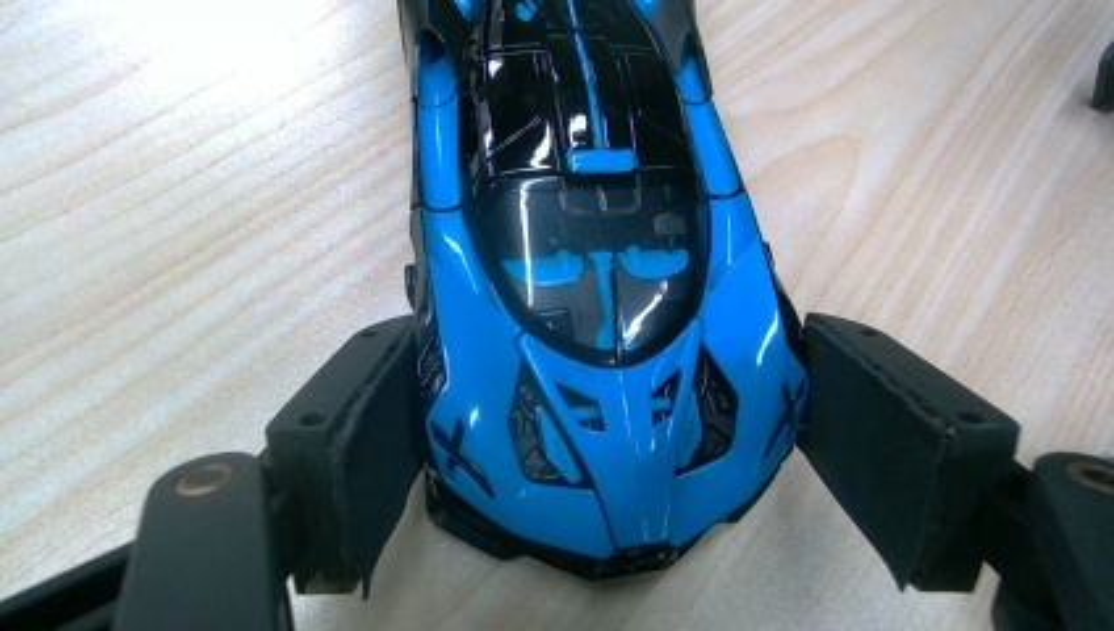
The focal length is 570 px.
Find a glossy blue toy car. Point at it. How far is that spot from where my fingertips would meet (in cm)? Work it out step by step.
Where the fingertips would meet: at (605, 353), depth ≈ 11.4 cm
Glossy blue toy car: at (613, 377), depth ≈ 7.8 cm
Forward = object depth - fingertip depth = 7.8 - 11.4 = -3.6 cm
Right of the fingertips ≈ -0.2 cm
Down from the fingertips ≈ 0.1 cm
Straight-line distance = √(forward² + right² + down²) = √((-3.6)² + (-0.2)² + 0.1²) = 3.6 cm
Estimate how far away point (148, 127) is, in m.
0.126
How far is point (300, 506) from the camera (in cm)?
6.4
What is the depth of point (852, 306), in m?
0.132
